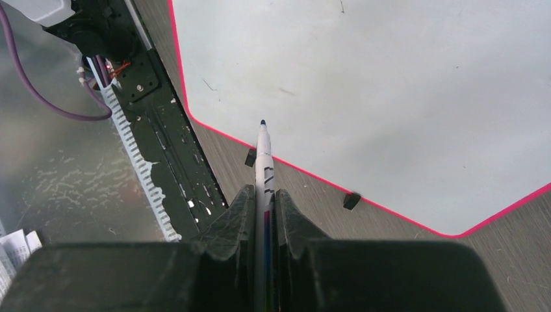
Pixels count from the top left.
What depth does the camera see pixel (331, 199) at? Approximately 0.426 m.
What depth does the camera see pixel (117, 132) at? Approximately 0.507 m.
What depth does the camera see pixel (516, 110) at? Approximately 0.217 m.
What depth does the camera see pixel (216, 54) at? Approximately 0.333 m.
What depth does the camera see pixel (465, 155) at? Approximately 0.264 m.
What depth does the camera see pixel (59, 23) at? Approximately 0.358 m.
